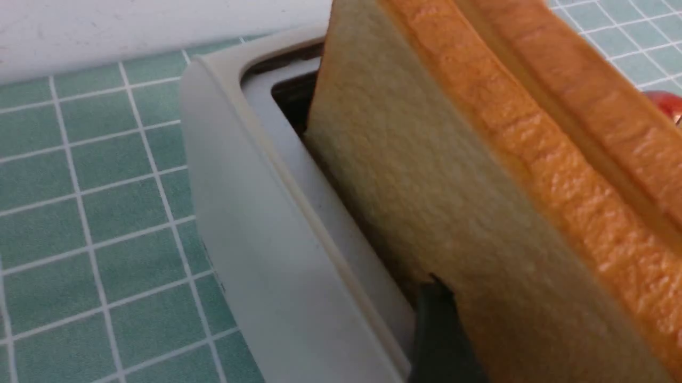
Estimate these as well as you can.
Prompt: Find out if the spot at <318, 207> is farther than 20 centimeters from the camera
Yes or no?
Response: no

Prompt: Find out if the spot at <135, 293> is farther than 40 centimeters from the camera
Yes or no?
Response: no

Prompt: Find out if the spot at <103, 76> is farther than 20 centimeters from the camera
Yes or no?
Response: yes

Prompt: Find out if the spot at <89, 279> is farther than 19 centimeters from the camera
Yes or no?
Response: yes

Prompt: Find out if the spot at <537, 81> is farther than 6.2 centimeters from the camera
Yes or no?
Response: yes

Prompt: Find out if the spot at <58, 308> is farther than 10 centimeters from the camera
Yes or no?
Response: yes

